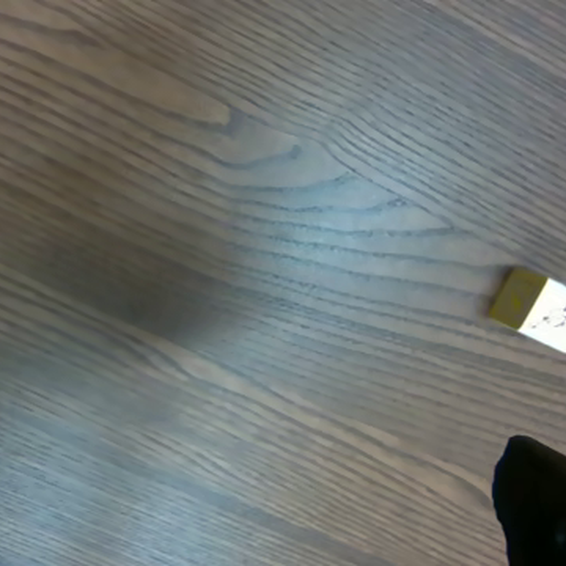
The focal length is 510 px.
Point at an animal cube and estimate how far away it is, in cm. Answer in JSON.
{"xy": [541, 307], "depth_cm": 25.0}
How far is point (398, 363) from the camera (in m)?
0.285
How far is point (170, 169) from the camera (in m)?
0.259
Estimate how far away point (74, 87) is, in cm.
25.0
